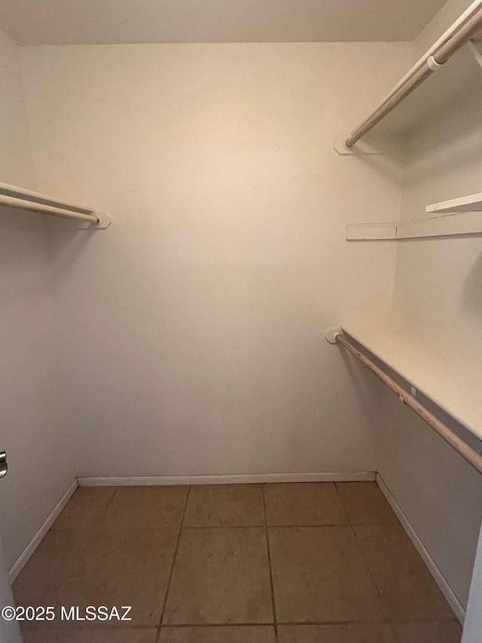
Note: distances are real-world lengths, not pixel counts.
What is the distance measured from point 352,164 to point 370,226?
0.97 ft

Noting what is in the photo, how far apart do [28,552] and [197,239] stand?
5.25ft

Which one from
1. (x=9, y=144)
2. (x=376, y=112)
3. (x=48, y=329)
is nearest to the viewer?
(x=376, y=112)

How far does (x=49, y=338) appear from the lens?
173 cm

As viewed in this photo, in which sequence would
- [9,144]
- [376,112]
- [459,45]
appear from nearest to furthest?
[459,45]
[376,112]
[9,144]

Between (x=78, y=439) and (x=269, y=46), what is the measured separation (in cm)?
215

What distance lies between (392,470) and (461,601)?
584mm

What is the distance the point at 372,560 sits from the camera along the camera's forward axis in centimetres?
147

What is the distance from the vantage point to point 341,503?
1787mm

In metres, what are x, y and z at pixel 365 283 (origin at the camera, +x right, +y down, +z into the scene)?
(0.62, -0.19, 1.72)

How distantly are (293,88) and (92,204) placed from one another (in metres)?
1.07

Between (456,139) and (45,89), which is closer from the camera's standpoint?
(456,139)

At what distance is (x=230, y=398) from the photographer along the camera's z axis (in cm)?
185

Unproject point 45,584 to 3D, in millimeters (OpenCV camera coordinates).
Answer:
(-794, 1068, 1400)

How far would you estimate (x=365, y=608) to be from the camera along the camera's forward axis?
4.24ft

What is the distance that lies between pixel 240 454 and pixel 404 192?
1.58 metres

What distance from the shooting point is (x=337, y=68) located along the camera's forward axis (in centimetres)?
153

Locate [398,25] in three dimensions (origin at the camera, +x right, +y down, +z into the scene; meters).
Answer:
(0.64, -1.20, 1.39)

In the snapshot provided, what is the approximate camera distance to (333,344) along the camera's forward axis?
5.87 ft

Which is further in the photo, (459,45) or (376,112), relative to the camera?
(376,112)

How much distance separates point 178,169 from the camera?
5.28ft

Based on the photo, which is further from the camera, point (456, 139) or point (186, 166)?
point (186, 166)

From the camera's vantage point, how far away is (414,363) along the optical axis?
1.20 m
